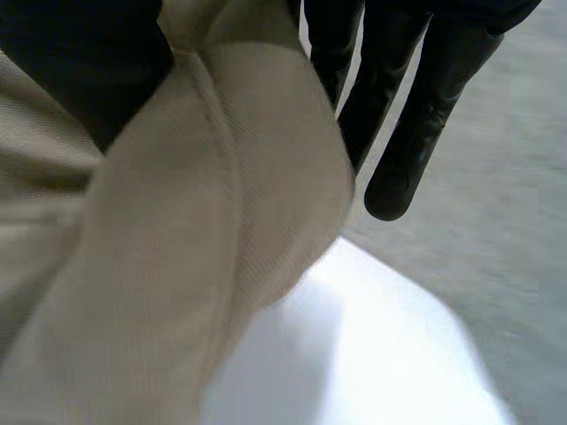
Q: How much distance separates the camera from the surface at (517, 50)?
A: It's about 0.387m away.
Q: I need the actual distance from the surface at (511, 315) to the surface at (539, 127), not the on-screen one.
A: Looks like 0.236m.
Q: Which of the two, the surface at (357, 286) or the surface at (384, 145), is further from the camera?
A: The surface at (384, 145) sits farther back.
